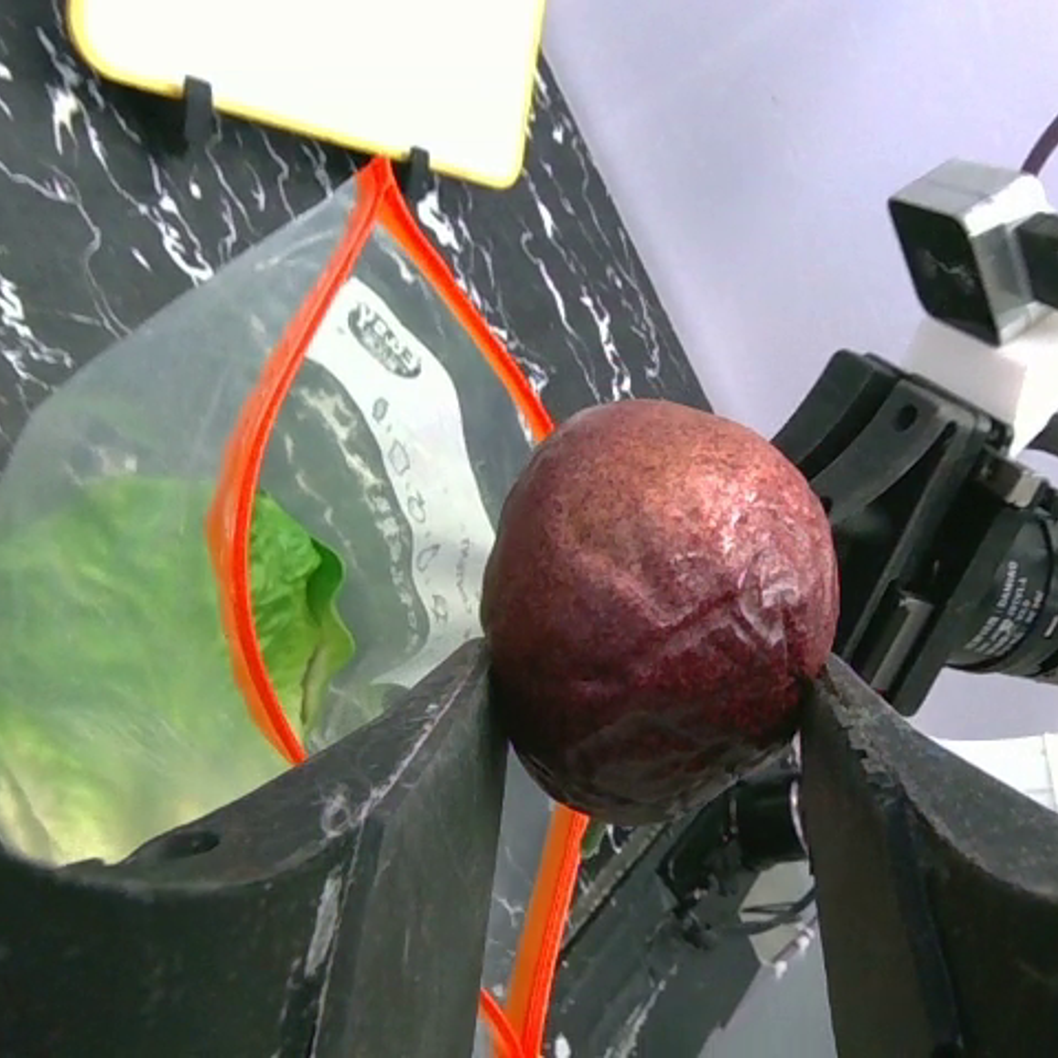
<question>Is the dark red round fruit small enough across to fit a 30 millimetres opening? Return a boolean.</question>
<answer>false</answer>
